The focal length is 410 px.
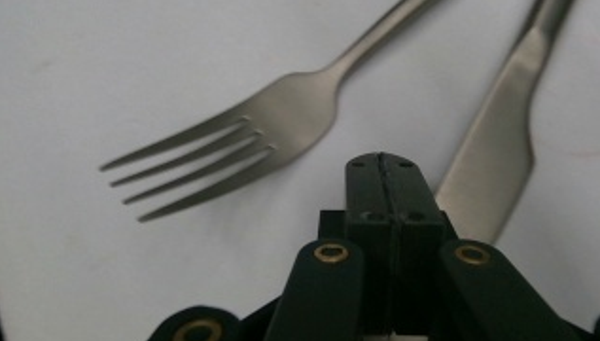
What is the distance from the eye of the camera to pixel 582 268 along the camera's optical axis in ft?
0.33

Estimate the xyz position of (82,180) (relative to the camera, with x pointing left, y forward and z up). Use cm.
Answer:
(6.3, 12.5, -0.3)

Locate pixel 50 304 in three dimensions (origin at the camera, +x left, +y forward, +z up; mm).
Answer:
(66, 117, -35)

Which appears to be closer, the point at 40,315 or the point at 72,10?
the point at 40,315

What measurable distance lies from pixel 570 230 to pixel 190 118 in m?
0.11

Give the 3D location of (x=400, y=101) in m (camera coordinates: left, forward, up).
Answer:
(-0.030, 0.118, 0.020)

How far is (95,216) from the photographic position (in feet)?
0.40

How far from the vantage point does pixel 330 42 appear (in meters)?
0.13

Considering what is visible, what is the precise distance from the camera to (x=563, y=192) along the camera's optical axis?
10.5cm

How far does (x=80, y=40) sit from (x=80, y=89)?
1.8cm

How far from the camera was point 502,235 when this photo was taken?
10.4 centimetres

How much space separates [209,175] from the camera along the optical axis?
0.12 meters

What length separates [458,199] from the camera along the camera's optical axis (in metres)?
0.11

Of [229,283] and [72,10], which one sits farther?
[72,10]

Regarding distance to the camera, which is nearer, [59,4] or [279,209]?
[279,209]

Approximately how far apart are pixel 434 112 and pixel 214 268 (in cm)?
7.5

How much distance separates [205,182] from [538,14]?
112 mm

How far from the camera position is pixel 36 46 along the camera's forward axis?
14.1 centimetres

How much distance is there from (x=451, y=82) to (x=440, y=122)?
0.01 m

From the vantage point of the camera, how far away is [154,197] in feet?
0.40

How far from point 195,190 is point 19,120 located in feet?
0.21
